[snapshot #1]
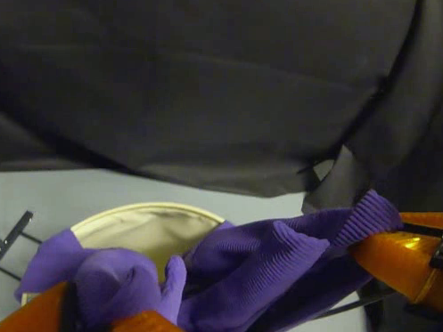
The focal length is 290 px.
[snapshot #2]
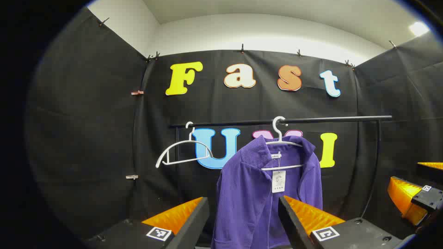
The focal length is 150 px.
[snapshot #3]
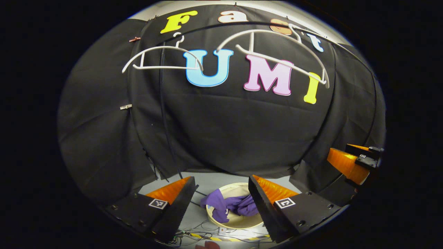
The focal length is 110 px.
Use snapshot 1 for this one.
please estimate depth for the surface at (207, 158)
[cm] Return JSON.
{"estimate_cm": 84.0}
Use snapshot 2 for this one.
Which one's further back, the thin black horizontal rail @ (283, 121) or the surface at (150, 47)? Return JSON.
{"estimate": "surface at (150, 47)"}
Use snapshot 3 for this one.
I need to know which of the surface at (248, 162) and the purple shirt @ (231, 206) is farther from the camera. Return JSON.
{"estimate": "surface at (248, 162)"}
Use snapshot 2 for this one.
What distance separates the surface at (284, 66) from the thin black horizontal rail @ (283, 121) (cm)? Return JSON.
{"estimate_cm": 79.0}
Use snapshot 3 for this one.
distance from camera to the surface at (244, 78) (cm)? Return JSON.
{"estimate_cm": 59.2}
